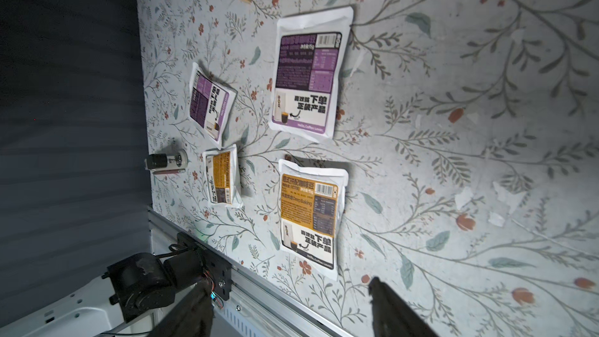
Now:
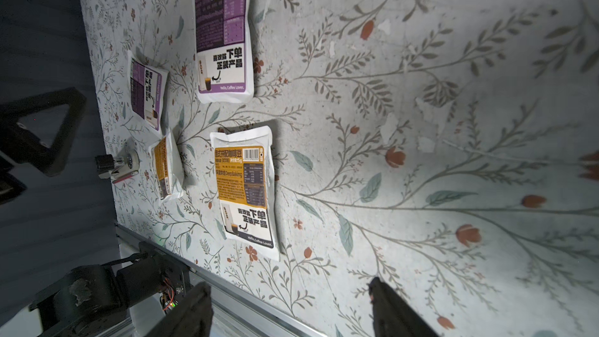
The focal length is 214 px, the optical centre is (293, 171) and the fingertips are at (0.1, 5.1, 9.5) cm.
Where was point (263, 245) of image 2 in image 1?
[322, 265]
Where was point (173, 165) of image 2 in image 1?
[234, 178]
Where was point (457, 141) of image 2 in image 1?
[525, 223]
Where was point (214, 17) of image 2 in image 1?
[301, 64]
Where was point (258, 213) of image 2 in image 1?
[324, 239]
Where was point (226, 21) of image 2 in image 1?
[314, 71]
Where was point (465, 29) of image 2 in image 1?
[547, 140]
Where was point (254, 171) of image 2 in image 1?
[325, 204]
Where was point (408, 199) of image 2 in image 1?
[472, 257]
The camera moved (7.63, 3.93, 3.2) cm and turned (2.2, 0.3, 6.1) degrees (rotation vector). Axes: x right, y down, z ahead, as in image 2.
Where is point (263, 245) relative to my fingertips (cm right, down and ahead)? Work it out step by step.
In image 1: (322, 265)
Lens distortion: small
With the camera's turn undone = (322, 265) rotated by (-2.2, -0.3, -6.1) degrees = (332, 271)
Shift in x = 332 − 263 = 69 px
Pixels from centre = 332 − 293 = 39 px
Depth = (focal length × move right − pixels from centre × move ahead) / shift = (214 × 7.63 − 39 × 3.2) / 69 = (1632.82 − 124.8) / 69 = 1508.02 / 69 = 21.9 cm
Right of the camera ≈ -3.1 cm
Down from the camera ≈ 7.1 cm
From the fingertips = (right, down, depth) − fingertips = (-3.1, 7.1, 21.9) − (0.1, 5.1, 9.5) = (-3.2, 2.0, 12.4) cm
Between the fingers? no
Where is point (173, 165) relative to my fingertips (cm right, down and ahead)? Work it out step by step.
In image 1: (234, 178)
Lens distortion: small
With the camera's turn undone = (234, 178) rotated by (-2.2, -0.3, -6.1) degrees = (234, 193)
Shift in x = 234 − 173 = 61 px
Pixels from centre = 234 − 293 = -59 px
Depth = (focal length × move right − pixels from centre × move ahead) / shift = (214 × 7.63 − (-59) × 3.2) / 61 = (1632.82 − (-188.8)) / 61 = 1821.62 / 61 = 29.9 cm
Right of the camera ≈ -16.9 cm
Down from the camera ≈ -0.7 cm
From the fingertips = (right, down, depth) − fingertips = (-16.9, -0.7, 29.9) − (0.1, 5.1, 9.5) = (-17.0, -5.8, 20.4) cm
Between the fingers? no
